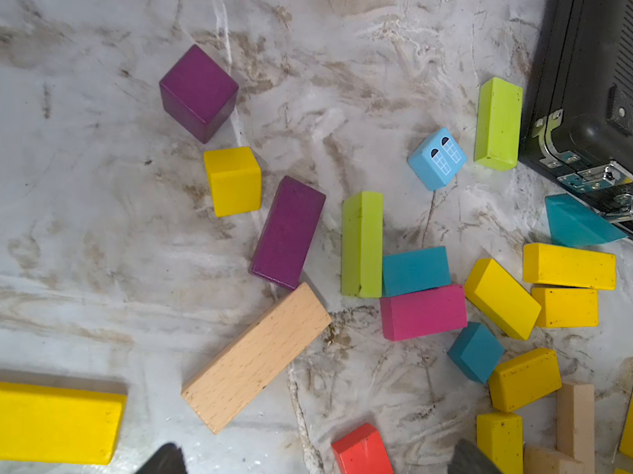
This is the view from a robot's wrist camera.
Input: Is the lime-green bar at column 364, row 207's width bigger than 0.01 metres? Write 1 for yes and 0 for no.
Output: 1
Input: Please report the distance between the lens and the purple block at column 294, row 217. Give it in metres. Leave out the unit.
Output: 0.214
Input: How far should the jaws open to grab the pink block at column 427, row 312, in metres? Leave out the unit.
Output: 0.027
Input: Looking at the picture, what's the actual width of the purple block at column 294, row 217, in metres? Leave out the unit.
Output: 0.029
